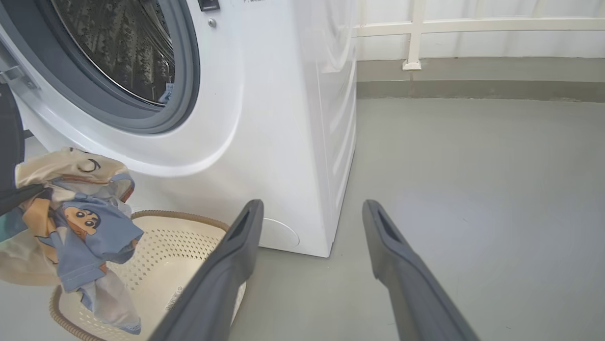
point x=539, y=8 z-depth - 73.9 centimeters
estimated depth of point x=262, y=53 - 23.5 centimeters
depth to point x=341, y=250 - 49.6 centimeters
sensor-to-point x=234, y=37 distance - 24.2 centimeters
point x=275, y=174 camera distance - 34.6 centimeters
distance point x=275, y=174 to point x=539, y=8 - 102.8 centimeters
